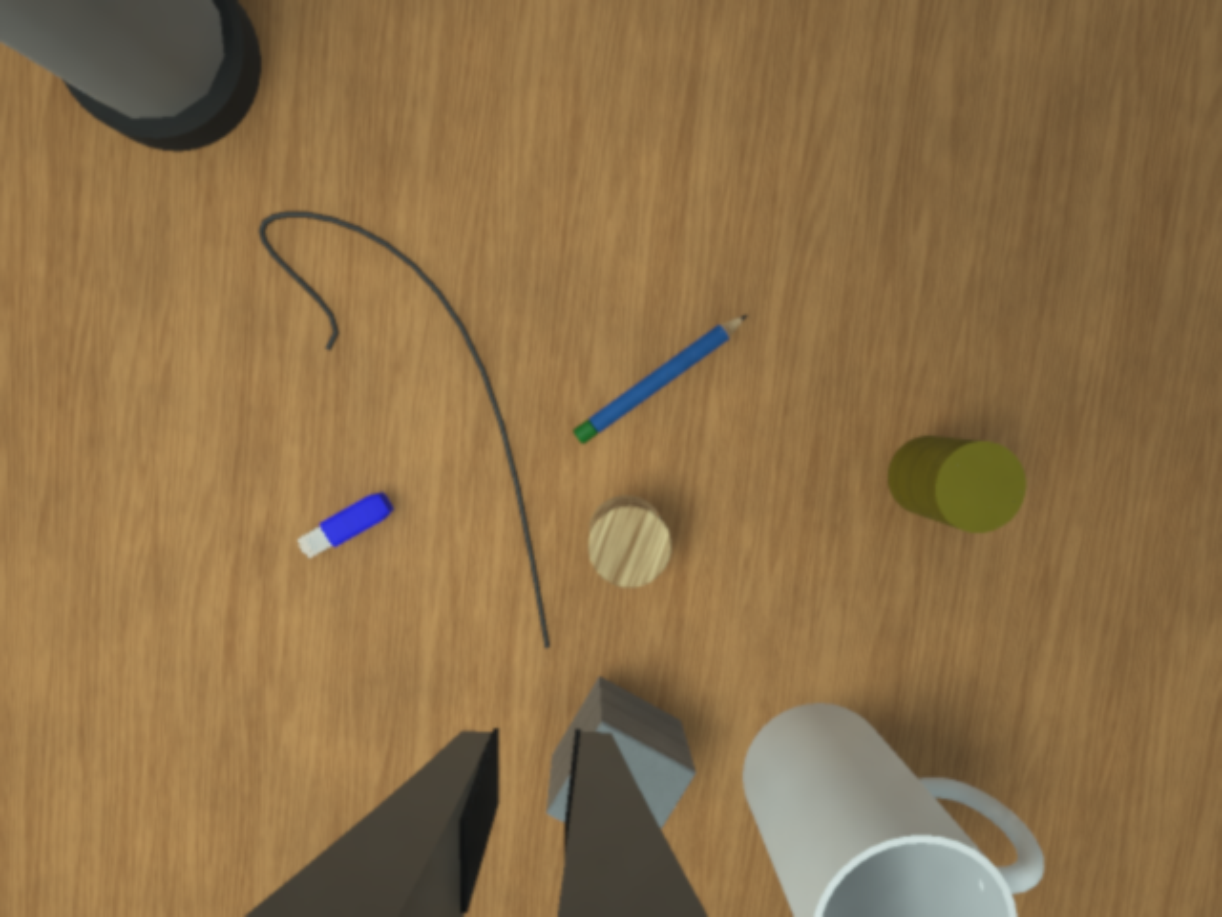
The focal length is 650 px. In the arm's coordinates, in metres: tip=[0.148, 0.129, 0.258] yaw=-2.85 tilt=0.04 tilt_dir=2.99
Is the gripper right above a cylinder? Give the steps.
Cylinder: at (629, 541)
Spot straight below the gripper: (573, 494)
Offset right in the image ≈ 0.028 m
Offset up in the image ≈ -0.019 m
Image right, in the arm's axes = (cos(yaw), sin(yaw)) = (cos(-2.85), sin(-2.85)) = (-0.958, -0.287)
Image up, in the arm's axes = (-sin(yaw), cos(yaw)) = (0.287, -0.958)
Move = offset right · image right + offset up · image up = 0.028 · (-0.958, -0.287) + (-0.019) · (0.287, -0.958) = (-0.032, 0.010) m
Target = tip + move = (0.148, 0.129) + (-0.032, 0.010) = (0.116, 0.139) m
Length of the move = √((-0.032)² + 0.010²) = 0.034 m
Lined up (within 0.02 m)? 0.034 ≥ 0.02, so no
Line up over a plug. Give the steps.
Plug: at (346, 524)
Spot straight below the gripper: (573, 494)
Offset right in the image ≈ -0.118 m
Offset up in the image ≈ -0.014 m
Image right, in the arm's axes = (cos(yaw), sin(yaw)) = (cos(-2.85), sin(-2.85)) = (-0.958, -0.287)
Image up, in the arm's axes = (-sin(yaw), cos(yaw)) = (0.287, -0.958)
Move = offset right · image right + offset up · image up = -0.118 · (-0.958, -0.287) + (-0.014) · (0.287, -0.958) = (0.109, 0.047) m
Target = tip + move = (0.148, 0.129) + (0.109, 0.047) = (0.257, 0.176) m
Length of the move = √(0.109² + 0.047²) = 0.119 m
Lined up already (within 0.02 m)? 0.119 ≥ 0.02, so no
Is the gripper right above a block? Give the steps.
Block: at (640, 744)
Spot straight below the gripper: (573, 494)
Offset right in the image ≈ 0.034 m
Offset up in the image ≈ -0.114 m
Image right, in the arm's axes = (cos(yaw), sin(yaw)) = (cos(-2.85), sin(-2.85)) = (-0.958, -0.287)
Image up, in the arm's axes = (-sin(yaw), cos(yaw)) = (0.287, -0.958)
Move = offset right · image right + offset up · image up = 0.034 · (-0.958, -0.287) + (-0.114) · (0.287, -0.958) = (-0.065, 0.099) m
Target = tip + move = (0.148, 0.129) + (-0.065, 0.099) = (0.083, 0.228) m
Length of the move = √((-0.065)² + 0.099²) = 0.118 m
Lined up (within 0.02 m)? 0.118 ≥ 0.02, so no
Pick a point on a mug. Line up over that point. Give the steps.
Mug: at (865, 807)
Spot straight below the gripper: (573, 494)
Offset right in the image ≈ 0.127 m
Offset up in the image ≈ -0.123 m
Image right, in the arm's axes = (cos(yaw), sin(yaw)) = (cos(-2.85), sin(-2.85)) = (-0.958, -0.287)
Image up, in the arm's axes = (-sin(yaw), cos(yaw)) = (0.287, -0.958)
Move = offset right · image right + offset up · image up = 0.127 · (-0.958, -0.287) + (-0.123) · (0.287, -0.958) = (-0.157, 0.081) m
Target = tip + move = (0.148, 0.129) + (-0.157, 0.081) = (-0.009, 0.210) m
Length of the move = √((-0.157)² + 0.081²) = 0.177 m
Lined up already (within 0.02 m)? 0.177 ≥ 0.02, so no
